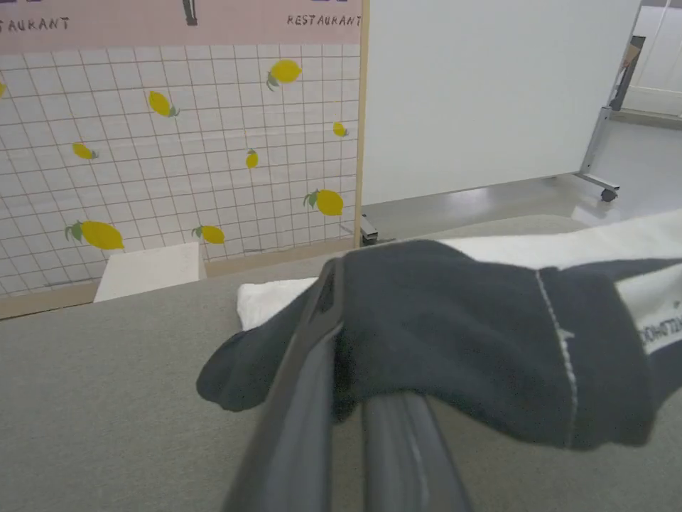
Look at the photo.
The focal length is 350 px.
Of the spot at pixel <19, 75> and the spot at pixel <59, 202>, the one sitting further away is the spot at pixel <59, 202>.
The estimated distance from the spot at pixel <60, 146> to the spot at pixel <156, 74> is twenty-six centimetres.
The spot at pixel <230, 247> is at a depth of ninety-eight centimetres.
Of the spot at pixel <60, 146> and the spot at pixel <438, 33>, the one sitting further away is the spot at pixel <438, 33>.
The spot at pixel <190, 153> lies at roughly eighty centimetres from the camera.
The distance from the camera to the spot at pixel <156, 74> is sixty-nine centimetres.
